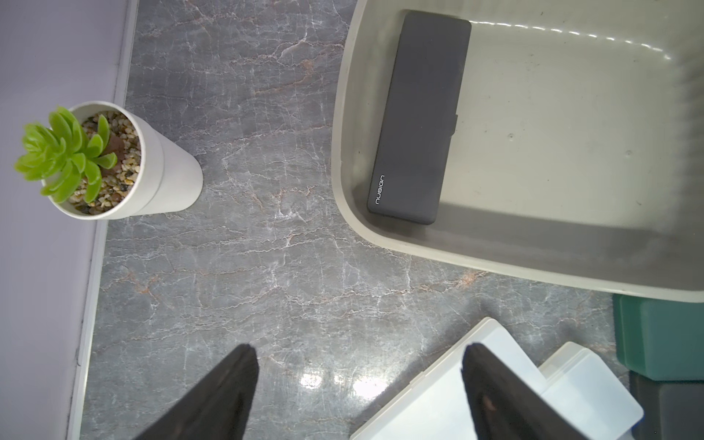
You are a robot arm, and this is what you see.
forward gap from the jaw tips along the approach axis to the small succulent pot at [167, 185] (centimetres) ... 15
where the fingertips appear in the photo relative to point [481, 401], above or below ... above
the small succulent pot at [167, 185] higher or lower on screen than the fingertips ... higher
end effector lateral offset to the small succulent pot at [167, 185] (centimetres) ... left by 17
